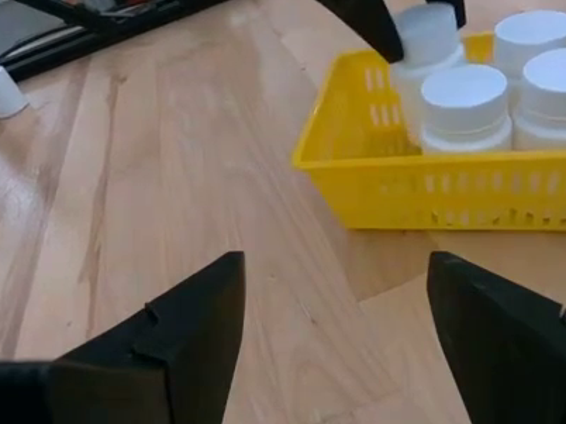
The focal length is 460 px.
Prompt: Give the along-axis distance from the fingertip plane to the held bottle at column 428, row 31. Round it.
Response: 5 inches

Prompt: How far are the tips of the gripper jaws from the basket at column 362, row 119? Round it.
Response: 8 inches

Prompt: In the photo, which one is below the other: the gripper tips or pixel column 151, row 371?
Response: pixel column 151, row 371

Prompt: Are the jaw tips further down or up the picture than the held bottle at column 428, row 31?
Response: down

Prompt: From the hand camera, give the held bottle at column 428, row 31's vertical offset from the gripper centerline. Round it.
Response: 2 inches up

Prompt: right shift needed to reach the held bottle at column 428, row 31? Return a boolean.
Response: true

